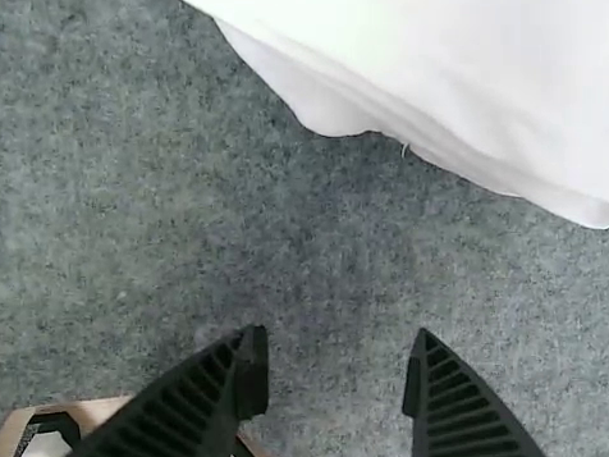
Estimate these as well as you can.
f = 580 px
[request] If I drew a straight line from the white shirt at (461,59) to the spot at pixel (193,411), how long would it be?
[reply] 107 millimeters or so.
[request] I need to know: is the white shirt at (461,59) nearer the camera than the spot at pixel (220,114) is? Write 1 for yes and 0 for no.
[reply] 1
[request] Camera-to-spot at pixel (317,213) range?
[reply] Depth: 223 millimeters.
